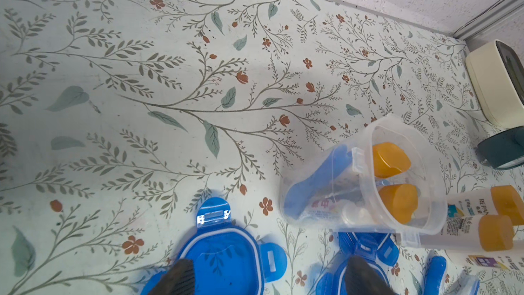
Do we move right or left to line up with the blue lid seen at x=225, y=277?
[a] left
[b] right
a

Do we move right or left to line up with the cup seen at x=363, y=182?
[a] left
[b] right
b

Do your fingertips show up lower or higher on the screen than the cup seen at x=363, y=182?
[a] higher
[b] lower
b

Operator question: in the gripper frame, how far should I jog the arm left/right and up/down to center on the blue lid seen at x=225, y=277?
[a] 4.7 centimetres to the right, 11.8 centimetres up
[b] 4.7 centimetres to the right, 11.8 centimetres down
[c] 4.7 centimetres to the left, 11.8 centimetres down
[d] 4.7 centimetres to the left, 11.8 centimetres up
c

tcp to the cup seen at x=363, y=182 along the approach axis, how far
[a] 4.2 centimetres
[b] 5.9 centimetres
b

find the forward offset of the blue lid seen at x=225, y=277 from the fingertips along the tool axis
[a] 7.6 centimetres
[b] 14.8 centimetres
a

